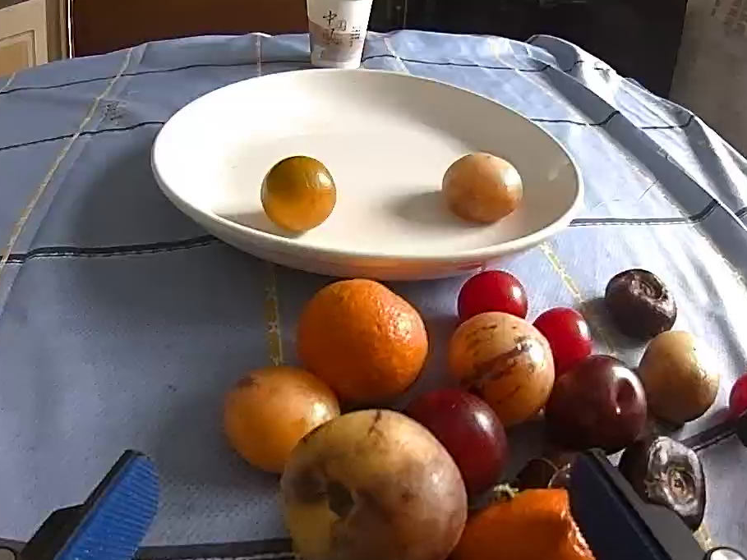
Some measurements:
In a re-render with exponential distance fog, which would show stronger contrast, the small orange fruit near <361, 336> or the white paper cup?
the small orange fruit
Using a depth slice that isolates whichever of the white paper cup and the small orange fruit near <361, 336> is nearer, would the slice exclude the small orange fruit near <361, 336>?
no
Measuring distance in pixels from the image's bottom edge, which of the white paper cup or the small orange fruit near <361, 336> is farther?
the white paper cup
